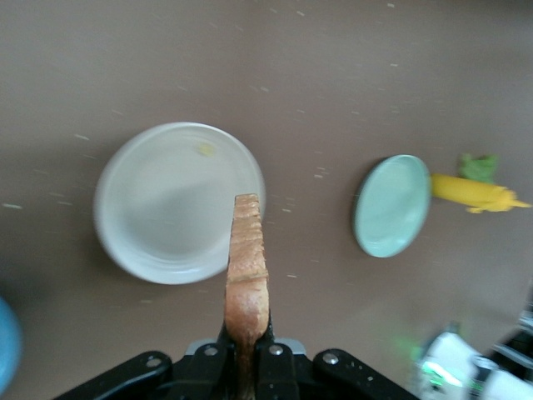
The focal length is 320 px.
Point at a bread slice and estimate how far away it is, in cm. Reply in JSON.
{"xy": [246, 307], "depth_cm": 12.4}
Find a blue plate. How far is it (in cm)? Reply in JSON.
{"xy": [395, 196], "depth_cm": 62.0}
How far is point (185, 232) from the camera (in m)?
0.409
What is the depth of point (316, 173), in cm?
51.0
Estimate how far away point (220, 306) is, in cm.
47.7
